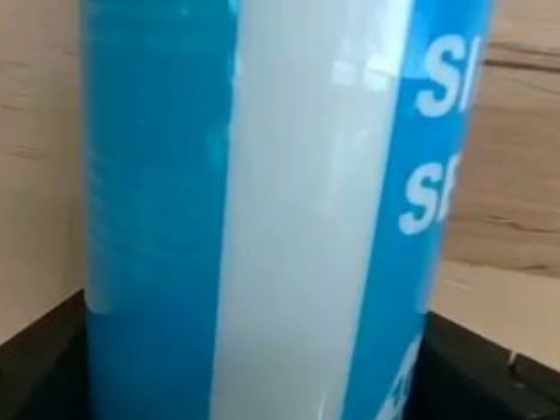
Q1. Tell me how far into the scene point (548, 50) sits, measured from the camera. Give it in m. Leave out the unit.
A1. 0.095

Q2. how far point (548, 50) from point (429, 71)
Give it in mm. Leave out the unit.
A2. 41

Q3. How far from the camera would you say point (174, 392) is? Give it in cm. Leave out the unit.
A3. 6.9

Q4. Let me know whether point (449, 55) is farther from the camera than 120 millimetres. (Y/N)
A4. N

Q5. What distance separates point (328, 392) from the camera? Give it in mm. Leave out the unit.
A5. 71

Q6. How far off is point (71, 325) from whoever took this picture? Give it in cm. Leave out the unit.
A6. 8.2

